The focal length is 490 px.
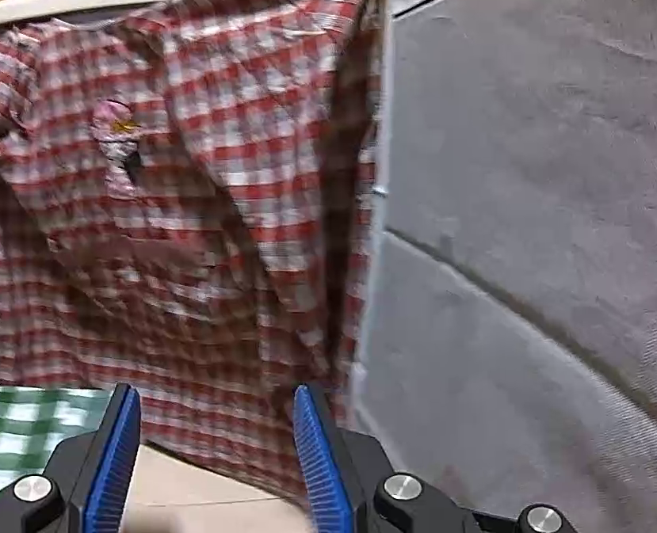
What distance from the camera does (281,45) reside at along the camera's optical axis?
489 mm

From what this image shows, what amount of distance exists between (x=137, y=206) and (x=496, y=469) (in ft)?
1.976

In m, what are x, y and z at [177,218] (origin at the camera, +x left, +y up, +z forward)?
(0.212, 0.068, 0.662)

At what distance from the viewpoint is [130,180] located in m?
0.669

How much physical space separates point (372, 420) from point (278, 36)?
0.413 meters

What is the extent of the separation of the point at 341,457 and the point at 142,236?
2.179 feet

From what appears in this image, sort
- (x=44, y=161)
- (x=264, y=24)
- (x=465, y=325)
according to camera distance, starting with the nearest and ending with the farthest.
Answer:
(x=465, y=325) → (x=264, y=24) → (x=44, y=161)

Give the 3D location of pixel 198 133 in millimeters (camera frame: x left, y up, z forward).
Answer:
(149, 159, 548)

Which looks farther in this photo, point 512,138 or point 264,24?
point 264,24

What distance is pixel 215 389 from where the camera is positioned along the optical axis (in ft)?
2.521

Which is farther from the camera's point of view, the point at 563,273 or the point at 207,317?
the point at 207,317

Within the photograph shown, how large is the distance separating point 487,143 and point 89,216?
64.6cm

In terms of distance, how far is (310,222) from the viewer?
49.7cm

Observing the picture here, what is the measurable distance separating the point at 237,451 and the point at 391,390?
438 millimetres

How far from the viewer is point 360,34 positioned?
0.455 meters

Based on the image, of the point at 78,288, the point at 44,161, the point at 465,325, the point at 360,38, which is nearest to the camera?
the point at 465,325

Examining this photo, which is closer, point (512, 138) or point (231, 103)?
point (512, 138)

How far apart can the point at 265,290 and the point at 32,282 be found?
51.5 cm

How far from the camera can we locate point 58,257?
74.1cm

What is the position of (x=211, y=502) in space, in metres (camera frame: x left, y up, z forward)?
(0.185, -0.406, 0.747)

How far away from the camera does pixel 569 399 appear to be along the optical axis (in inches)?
8.66

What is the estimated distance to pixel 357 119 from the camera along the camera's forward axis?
0.507 m

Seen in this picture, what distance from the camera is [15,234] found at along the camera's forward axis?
73.9cm
